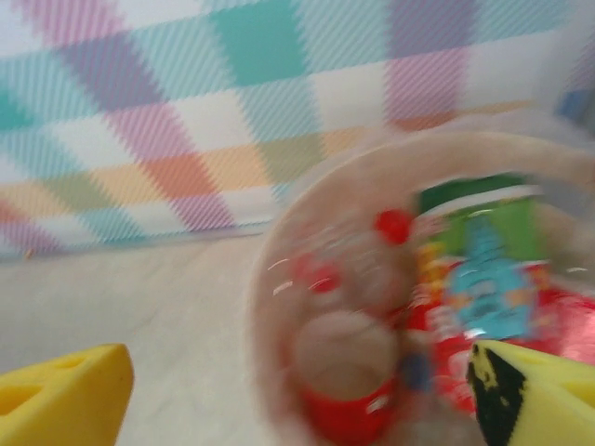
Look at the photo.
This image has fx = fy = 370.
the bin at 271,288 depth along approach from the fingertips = 13.2 cm
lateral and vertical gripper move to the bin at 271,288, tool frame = Left: 1.6 cm, then down: 7.4 cm
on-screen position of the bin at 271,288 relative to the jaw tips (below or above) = Above
